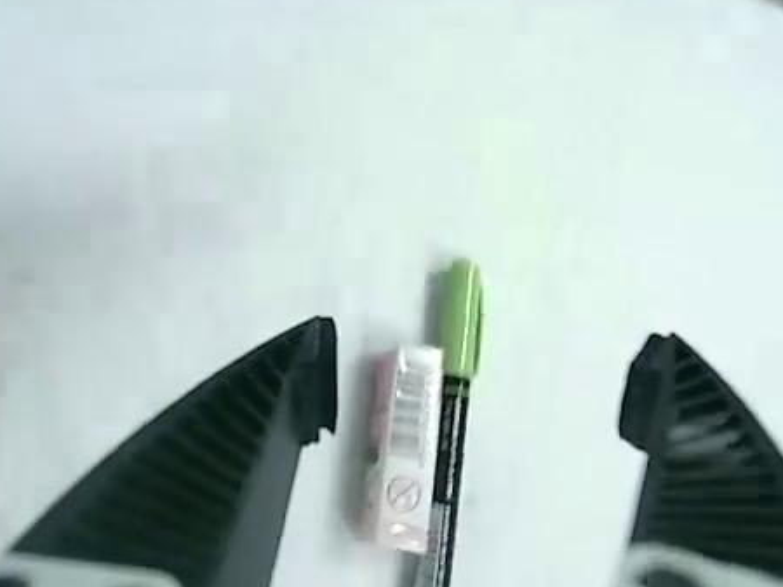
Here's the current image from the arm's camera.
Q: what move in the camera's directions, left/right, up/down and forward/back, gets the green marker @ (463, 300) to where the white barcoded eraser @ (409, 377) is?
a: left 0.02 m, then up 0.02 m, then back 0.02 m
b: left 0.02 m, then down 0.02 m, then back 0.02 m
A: b: left 0.02 m, then down 0.02 m, then back 0.02 m
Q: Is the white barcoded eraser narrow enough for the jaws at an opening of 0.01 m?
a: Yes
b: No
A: b: No
